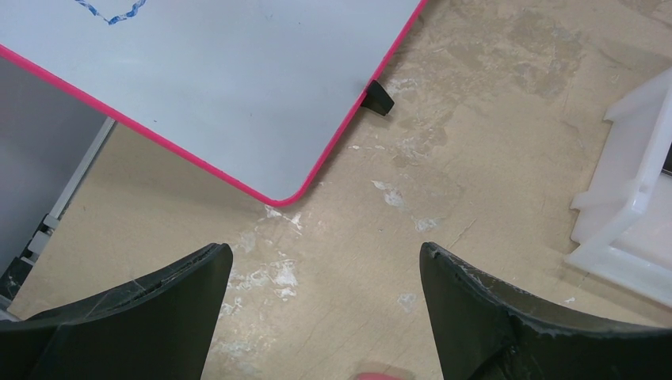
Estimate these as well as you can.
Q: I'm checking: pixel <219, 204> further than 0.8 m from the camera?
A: No
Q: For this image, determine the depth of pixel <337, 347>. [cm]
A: 29.6
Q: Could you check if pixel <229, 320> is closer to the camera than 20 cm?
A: No
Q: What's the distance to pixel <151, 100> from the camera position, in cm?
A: 22.2
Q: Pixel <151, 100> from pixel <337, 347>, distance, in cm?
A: 24.3
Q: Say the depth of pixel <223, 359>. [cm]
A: 30.3
